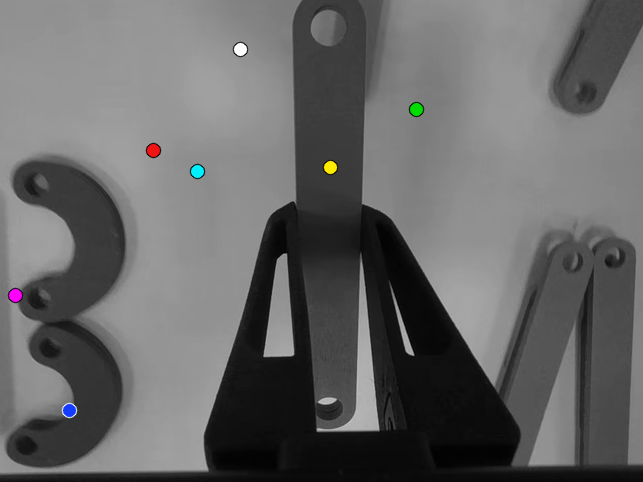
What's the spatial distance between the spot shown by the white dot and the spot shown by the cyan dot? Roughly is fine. 0.05 m
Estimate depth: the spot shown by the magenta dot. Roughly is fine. 0.19 m
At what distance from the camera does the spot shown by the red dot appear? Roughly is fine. 0.18 m
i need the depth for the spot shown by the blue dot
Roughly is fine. 0.20 m
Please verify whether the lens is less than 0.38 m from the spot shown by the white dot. yes
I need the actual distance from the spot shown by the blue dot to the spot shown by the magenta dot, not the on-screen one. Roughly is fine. 0.06 m
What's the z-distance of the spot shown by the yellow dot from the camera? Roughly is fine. 0.12 m
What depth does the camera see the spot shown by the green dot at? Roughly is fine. 0.19 m
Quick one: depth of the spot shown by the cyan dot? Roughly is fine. 0.19 m
